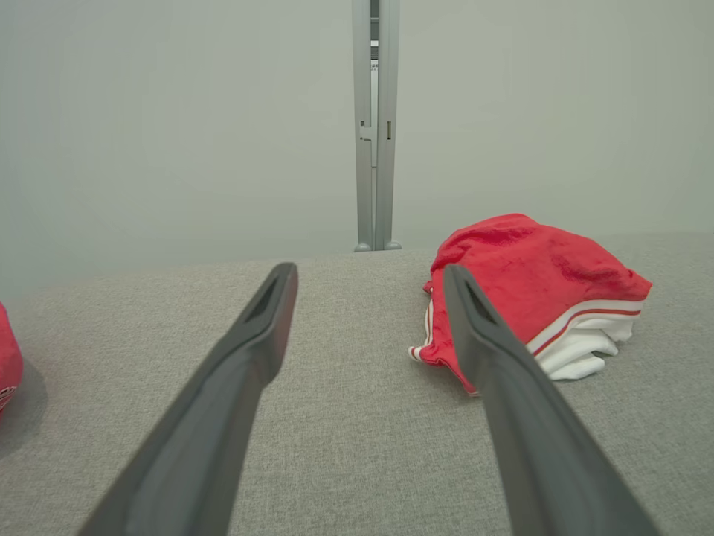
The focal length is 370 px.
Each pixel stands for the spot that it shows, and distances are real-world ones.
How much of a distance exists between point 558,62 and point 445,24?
251mm

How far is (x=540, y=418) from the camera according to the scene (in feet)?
0.212

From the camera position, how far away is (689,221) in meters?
0.937

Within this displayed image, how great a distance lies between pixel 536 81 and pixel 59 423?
2.914 feet

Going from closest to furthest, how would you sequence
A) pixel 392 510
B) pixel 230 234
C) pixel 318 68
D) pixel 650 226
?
pixel 392 510, pixel 318 68, pixel 230 234, pixel 650 226

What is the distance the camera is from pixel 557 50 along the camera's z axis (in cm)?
69.3

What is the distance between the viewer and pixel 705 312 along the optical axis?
0.355 m

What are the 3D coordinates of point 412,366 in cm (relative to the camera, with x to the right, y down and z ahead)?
(4.4, 7.9, 29.4)

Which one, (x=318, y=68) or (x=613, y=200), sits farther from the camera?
(x=613, y=200)

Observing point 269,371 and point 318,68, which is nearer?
point 269,371

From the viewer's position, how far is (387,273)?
0.433m

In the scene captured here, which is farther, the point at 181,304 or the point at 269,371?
the point at 181,304

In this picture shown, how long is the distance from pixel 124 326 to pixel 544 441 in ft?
1.297

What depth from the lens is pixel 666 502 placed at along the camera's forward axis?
204 millimetres

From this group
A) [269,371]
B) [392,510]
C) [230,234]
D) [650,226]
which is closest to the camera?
[269,371]

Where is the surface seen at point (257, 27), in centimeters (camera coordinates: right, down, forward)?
(-17.2, -41.8, 60.8)

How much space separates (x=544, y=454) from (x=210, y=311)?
0.360 metres

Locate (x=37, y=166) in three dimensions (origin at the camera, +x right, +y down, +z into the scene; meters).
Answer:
(-0.604, -0.192, 0.656)

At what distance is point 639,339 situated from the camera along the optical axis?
0.317m

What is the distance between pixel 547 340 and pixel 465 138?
1.927 feet

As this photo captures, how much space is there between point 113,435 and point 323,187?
1.950 feet

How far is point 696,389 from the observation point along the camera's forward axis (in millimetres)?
269

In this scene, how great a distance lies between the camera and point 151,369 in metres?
0.300
